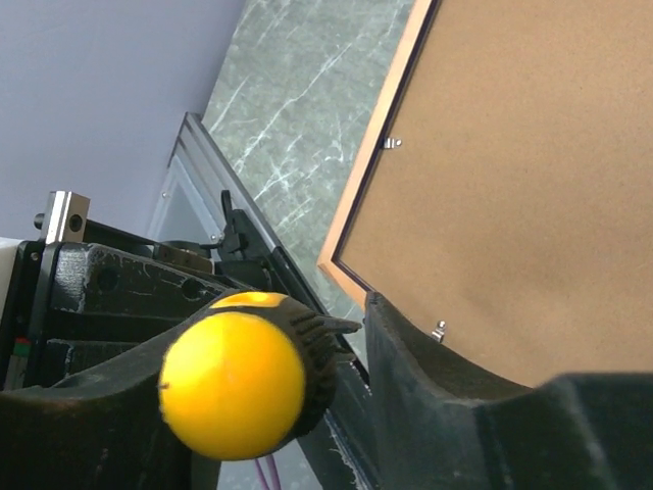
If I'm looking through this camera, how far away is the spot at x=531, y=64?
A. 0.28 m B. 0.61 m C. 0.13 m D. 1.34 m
A.
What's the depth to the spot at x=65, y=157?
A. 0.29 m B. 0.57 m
B.
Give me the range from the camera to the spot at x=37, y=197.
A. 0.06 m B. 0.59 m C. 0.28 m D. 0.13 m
B.
